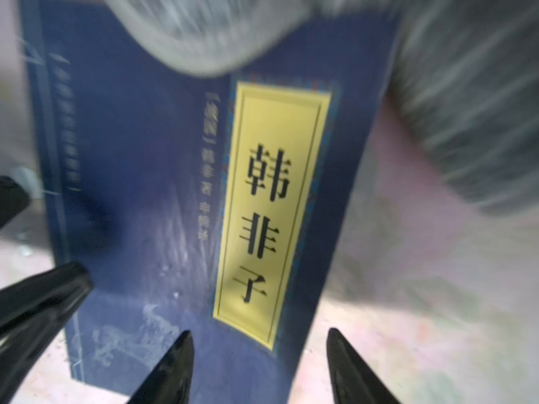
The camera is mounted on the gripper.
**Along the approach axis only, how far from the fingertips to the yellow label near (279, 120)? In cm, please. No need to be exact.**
~2 centimetres

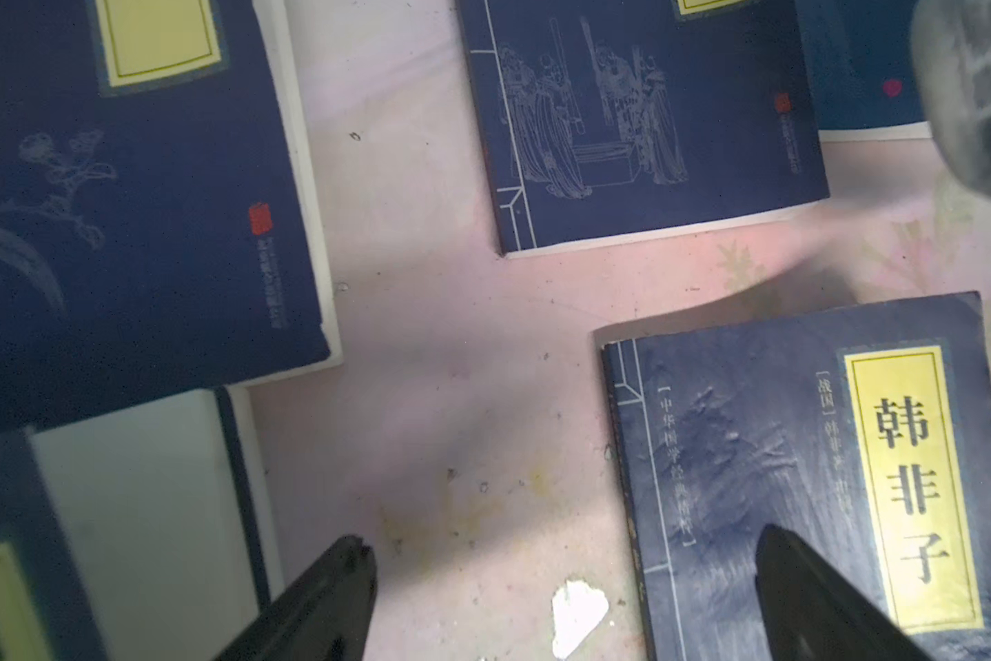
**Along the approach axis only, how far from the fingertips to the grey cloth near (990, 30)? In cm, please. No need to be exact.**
~4 centimetres

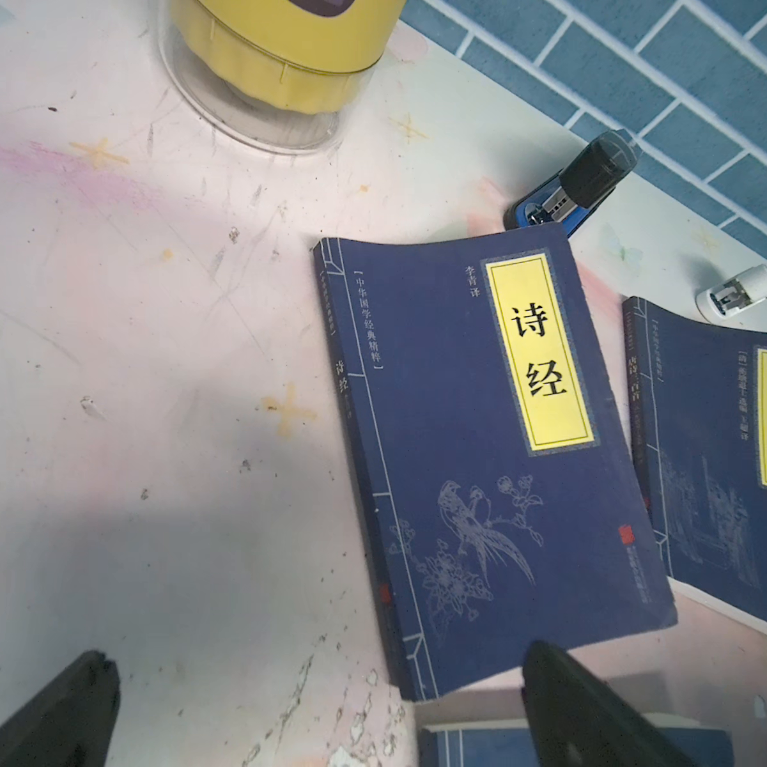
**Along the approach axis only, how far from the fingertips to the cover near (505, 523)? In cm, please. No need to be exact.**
~8 centimetres

